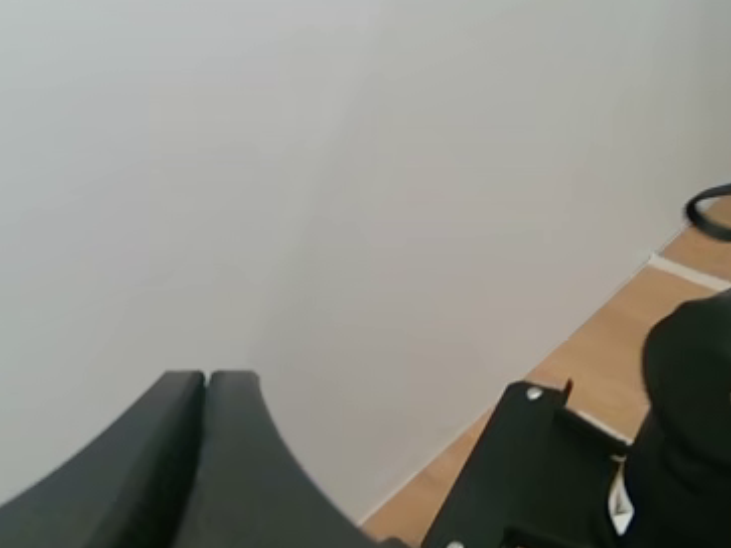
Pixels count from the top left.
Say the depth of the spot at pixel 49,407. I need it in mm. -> 416 millimeters.
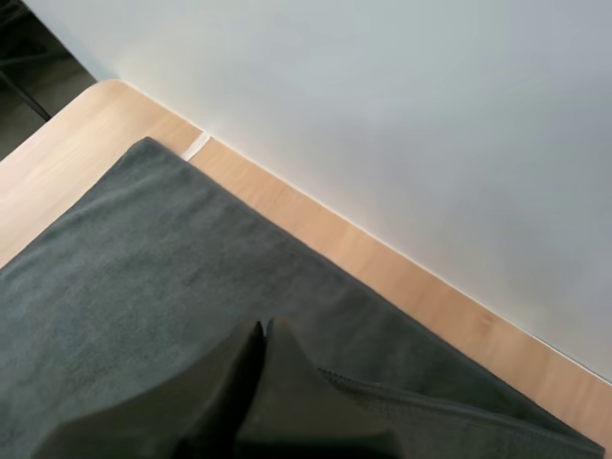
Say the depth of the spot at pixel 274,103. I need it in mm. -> 256 millimeters.
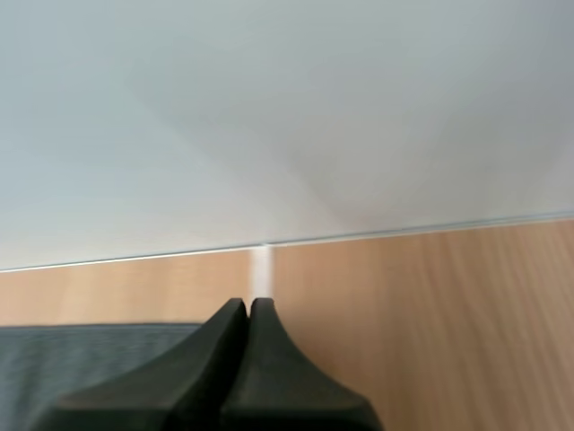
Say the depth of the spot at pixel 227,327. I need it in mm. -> 90 millimeters.
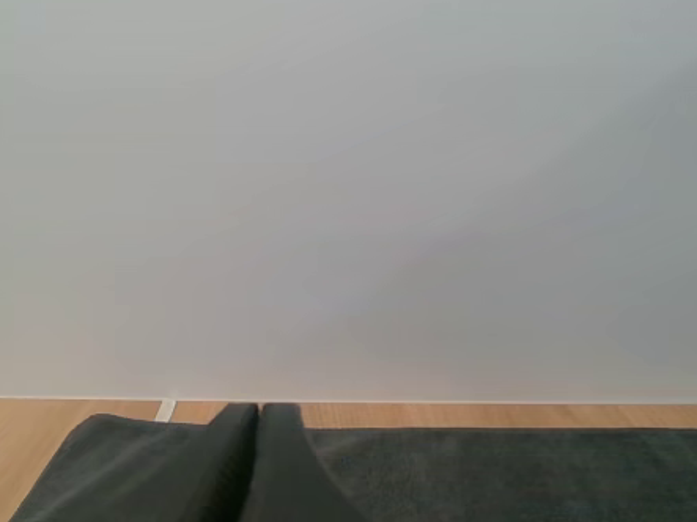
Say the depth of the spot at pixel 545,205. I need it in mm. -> 464 millimeters.
